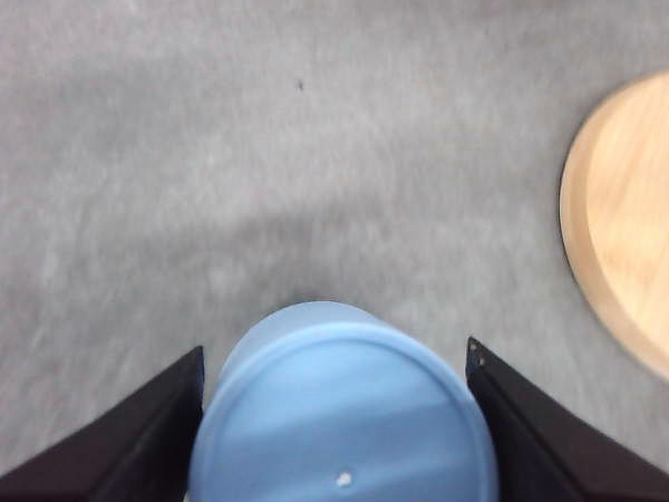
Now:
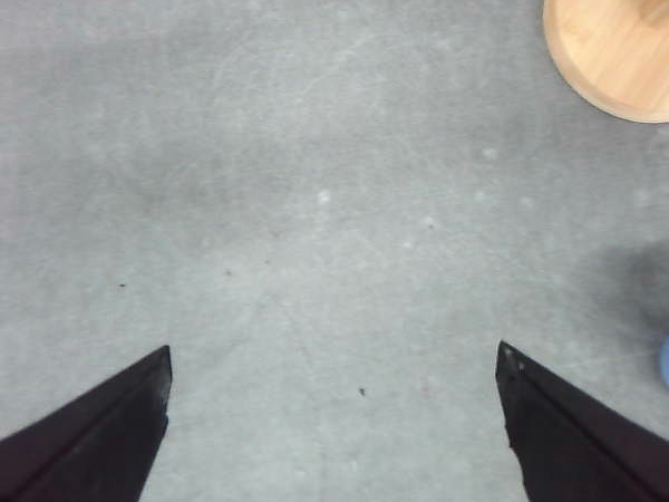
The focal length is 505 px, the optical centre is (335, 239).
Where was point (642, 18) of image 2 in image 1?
out of view
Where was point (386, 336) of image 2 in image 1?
out of view
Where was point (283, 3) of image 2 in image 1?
[109, 265]
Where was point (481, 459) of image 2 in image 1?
out of view
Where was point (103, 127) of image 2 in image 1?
out of view
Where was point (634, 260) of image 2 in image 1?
out of view
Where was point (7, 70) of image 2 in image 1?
out of view
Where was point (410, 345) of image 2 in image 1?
out of view
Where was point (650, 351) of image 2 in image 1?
out of view
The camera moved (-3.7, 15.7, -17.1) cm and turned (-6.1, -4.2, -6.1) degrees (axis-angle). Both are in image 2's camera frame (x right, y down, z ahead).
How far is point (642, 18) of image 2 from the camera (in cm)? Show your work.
Match in image 1: out of view, so can't triangulate
Estimated depth ≈ 37.4 cm
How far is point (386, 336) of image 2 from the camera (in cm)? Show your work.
Match in image 1: out of view, so can't triangulate
Estimated depth ≈ 35.6 cm
